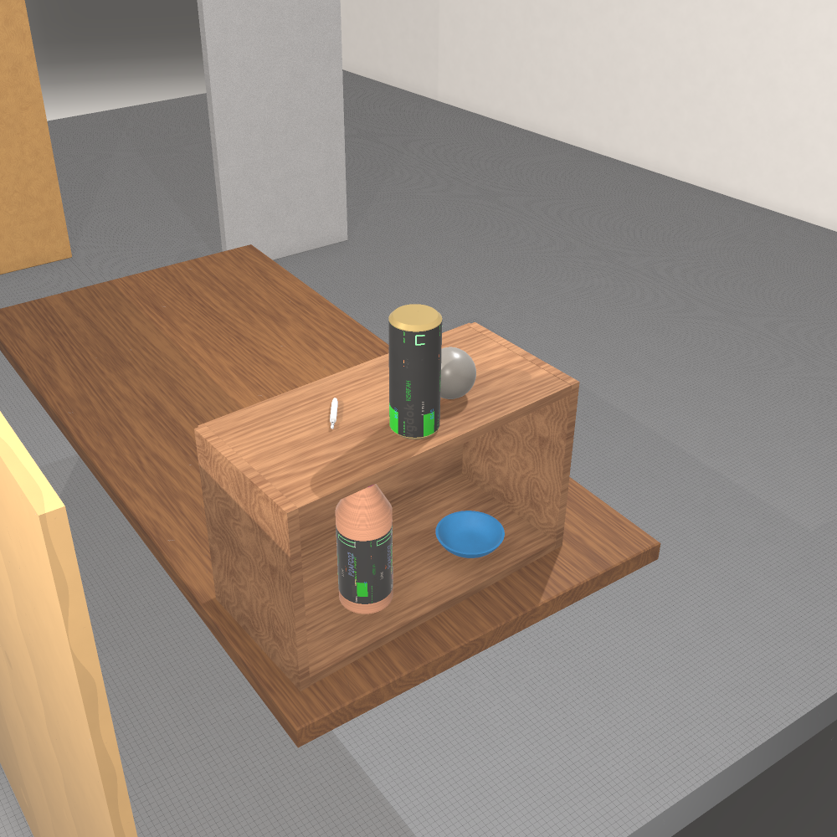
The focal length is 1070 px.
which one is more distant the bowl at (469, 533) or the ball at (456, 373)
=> The bowl, by depth.
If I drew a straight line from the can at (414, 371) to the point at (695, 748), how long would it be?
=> ~1.35 meters
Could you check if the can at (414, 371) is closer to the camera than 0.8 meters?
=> no
